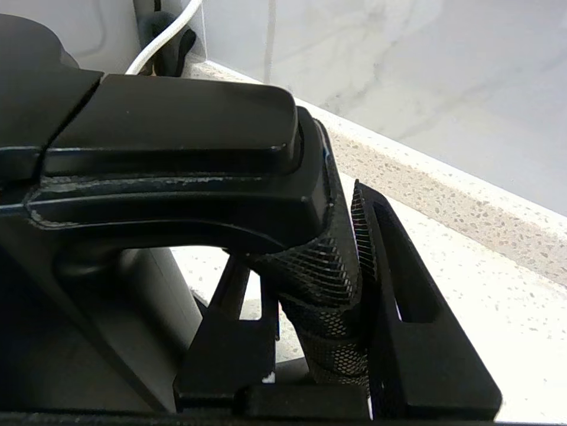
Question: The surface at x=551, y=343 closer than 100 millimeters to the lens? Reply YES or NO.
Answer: NO

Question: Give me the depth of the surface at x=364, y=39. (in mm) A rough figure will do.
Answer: 311 millimeters

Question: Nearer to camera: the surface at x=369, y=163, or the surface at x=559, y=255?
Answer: The surface at x=559, y=255

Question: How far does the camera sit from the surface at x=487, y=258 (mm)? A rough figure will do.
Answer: 305 millimeters

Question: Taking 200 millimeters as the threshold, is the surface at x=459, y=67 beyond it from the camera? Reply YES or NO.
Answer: YES

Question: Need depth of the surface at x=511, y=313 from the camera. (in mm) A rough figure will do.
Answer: 271 millimeters

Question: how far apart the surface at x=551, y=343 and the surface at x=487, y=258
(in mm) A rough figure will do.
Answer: 75 millimeters

